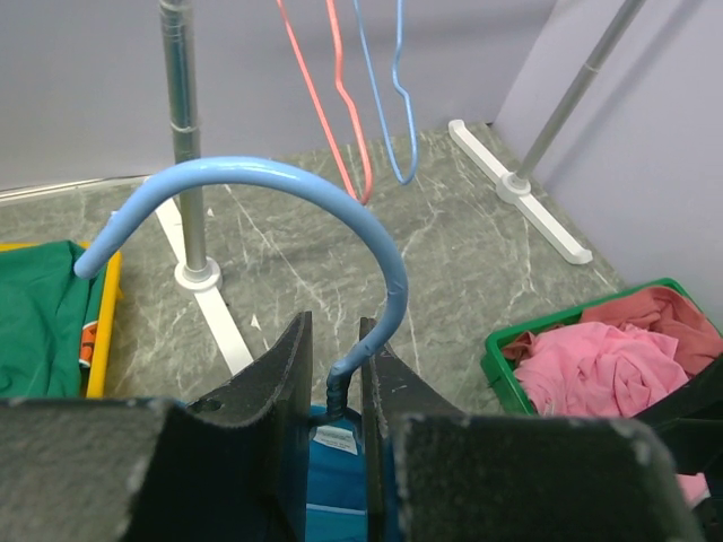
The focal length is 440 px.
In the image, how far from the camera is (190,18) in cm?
31.6

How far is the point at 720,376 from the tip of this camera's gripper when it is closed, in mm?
189

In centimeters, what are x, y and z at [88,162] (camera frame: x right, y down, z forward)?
(-39.0, -16.1, 63.0)

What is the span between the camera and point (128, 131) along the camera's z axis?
62.1 cm

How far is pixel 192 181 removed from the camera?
0.086 metres

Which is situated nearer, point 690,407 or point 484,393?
point 690,407

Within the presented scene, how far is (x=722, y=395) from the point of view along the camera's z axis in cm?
20.4

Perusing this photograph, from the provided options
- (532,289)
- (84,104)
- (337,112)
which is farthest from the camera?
(337,112)

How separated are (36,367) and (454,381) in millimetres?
472

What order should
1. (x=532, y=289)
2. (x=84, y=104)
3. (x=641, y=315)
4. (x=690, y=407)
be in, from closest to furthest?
(x=690, y=407), (x=84, y=104), (x=641, y=315), (x=532, y=289)

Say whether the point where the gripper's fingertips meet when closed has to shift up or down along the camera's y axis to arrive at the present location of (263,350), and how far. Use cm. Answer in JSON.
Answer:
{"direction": "down", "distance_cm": 7.8}

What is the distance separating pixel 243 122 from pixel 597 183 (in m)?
0.616

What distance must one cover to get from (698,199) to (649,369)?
274 millimetres

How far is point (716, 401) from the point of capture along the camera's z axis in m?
0.206

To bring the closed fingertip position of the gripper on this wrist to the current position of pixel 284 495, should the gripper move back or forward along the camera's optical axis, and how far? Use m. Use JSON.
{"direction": "back", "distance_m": 0.077}

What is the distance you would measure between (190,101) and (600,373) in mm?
560

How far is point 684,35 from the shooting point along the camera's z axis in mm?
608

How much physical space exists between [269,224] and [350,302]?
0.175 metres

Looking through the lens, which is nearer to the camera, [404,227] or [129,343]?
[129,343]

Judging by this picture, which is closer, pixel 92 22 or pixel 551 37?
pixel 92 22

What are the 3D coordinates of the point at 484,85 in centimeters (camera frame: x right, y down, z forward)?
(24.1, -36.7, 85.5)

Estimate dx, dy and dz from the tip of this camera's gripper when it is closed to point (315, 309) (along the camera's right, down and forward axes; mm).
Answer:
(-54, 31, 452)

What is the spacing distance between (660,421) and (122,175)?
716 mm

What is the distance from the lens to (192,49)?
0.335 metres

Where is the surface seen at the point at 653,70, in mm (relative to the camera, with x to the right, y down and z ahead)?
(438, -304, 652)

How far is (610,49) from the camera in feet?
1.915

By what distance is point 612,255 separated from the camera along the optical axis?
2.595ft
